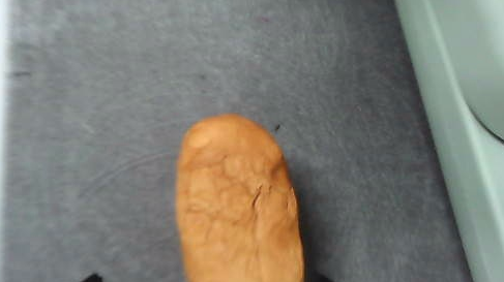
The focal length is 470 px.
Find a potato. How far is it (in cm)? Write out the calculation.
Location: (236, 221)
Edge pixels: (179, 232), (298, 219)
Apparent size = √((298 - 179)² + (232 - 219)²) = 120 px
Physical size ≈ 4.7 cm
Distance from the camera = focal length × physical size / apparent size = 470 × 4.7 / 120 = 18.4 cm
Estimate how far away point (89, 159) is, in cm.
24.1
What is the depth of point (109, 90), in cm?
25.4
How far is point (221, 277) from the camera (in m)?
0.18
